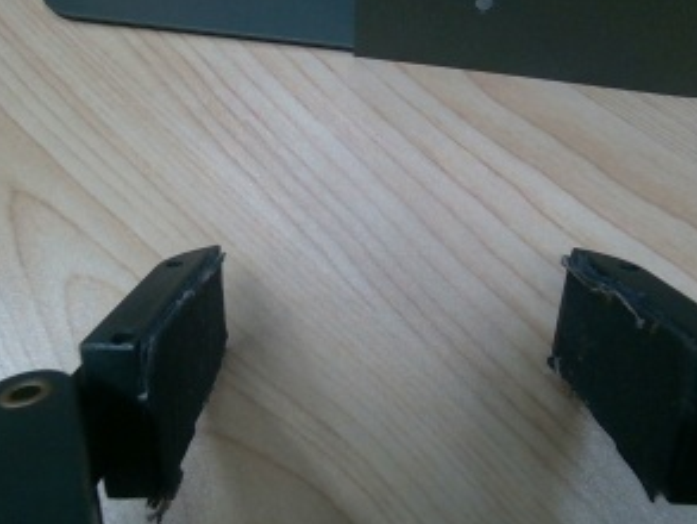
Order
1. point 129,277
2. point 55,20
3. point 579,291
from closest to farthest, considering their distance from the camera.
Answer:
1. point 579,291
2. point 129,277
3. point 55,20

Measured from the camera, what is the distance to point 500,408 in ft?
0.33

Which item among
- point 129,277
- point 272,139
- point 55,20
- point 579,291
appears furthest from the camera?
point 55,20

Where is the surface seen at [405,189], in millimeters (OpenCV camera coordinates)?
(14, -17, 125)

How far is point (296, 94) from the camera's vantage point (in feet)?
0.46

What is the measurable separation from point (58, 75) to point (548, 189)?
13.6cm

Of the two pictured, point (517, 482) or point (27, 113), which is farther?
point (27, 113)

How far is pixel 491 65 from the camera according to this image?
0.471ft

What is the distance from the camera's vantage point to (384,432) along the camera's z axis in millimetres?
97

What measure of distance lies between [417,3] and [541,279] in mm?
76

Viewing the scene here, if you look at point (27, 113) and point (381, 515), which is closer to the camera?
point (381, 515)

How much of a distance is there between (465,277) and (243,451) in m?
0.06

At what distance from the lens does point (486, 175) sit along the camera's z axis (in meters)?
0.13

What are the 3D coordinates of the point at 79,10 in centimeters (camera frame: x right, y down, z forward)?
(-8.2, -7.7, 15.5)

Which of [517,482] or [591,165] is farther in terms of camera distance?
[591,165]

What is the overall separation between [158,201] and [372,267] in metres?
0.05

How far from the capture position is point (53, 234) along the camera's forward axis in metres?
0.12

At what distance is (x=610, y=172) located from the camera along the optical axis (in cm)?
12.8

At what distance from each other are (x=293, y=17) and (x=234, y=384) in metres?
0.11

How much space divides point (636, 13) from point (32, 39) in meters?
0.17

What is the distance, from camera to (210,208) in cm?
12.2

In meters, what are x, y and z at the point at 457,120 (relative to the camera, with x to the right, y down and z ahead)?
(0.029, -0.037, 0.136)

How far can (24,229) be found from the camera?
118 mm
